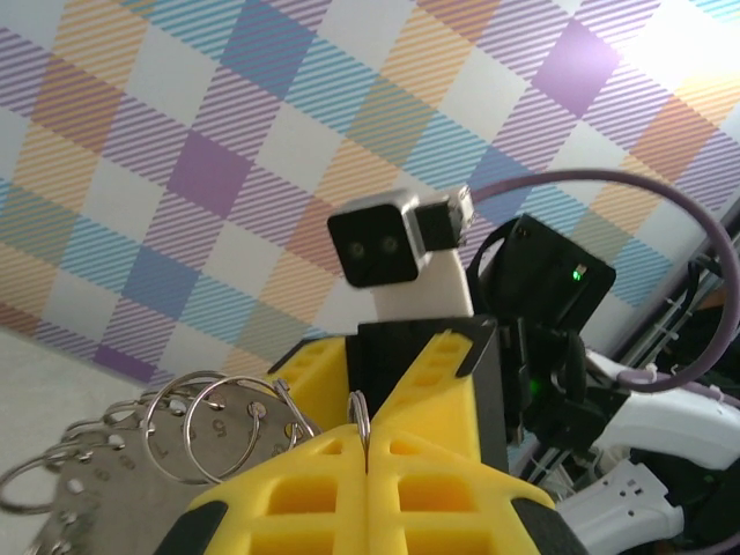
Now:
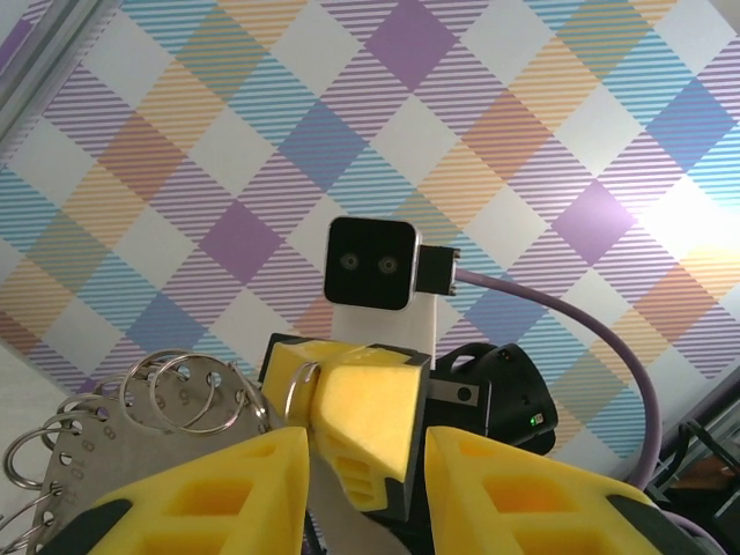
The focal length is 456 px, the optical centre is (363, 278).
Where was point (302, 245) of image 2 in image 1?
[273, 163]
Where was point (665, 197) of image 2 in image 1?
[651, 21]
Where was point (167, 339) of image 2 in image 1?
[163, 290]
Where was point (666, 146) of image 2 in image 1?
out of view
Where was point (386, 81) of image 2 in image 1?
out of view
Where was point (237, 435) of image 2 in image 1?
on the gripper
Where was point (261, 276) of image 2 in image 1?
[240, 206]
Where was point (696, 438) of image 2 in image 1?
[707, 271]
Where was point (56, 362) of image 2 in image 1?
[63, 336]
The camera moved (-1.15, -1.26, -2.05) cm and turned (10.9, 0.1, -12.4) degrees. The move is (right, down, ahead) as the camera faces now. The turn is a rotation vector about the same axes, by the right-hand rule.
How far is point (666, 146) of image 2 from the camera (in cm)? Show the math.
In image 1: out of view, so can't triangulate
Estimated depth ≈ 61.6 cm
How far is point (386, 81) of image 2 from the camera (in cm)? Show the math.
In image 1: out of view, so can't triangulate
Estimated depth ≈ 59.8 cm
